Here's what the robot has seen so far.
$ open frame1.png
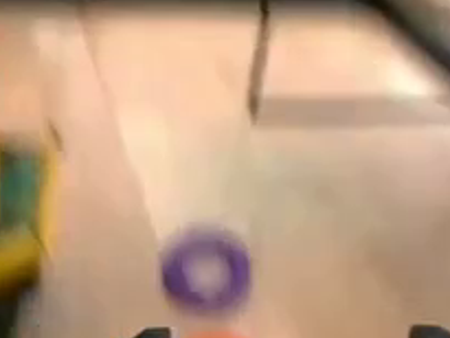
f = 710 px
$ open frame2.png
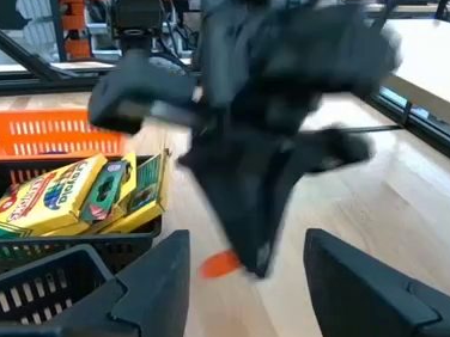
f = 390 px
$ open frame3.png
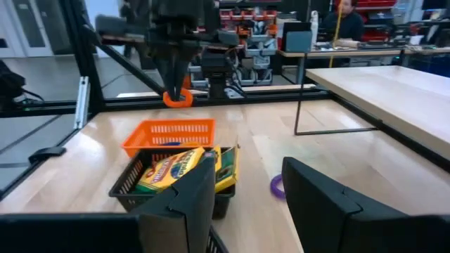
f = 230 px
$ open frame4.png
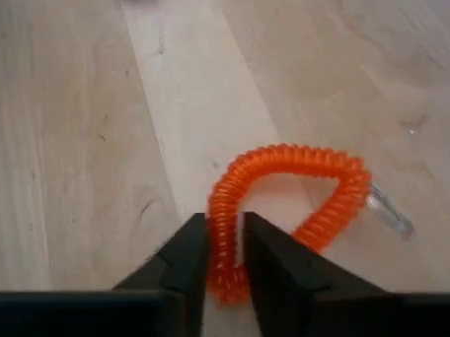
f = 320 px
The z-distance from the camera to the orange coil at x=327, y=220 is 9.3 centimetres.
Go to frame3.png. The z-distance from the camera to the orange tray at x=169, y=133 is 47.6 centimetres.
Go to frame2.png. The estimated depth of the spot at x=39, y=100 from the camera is 60.4 centimetres.
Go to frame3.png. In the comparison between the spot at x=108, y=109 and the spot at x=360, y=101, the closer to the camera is the spot at x=360, y=101.
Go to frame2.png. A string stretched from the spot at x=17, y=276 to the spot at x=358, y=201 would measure 31.7 centimetres.
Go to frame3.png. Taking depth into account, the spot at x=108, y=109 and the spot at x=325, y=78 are 59.9 centimetres apart.
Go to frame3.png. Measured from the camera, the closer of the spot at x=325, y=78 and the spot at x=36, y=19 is the spot at x=325, y=78.
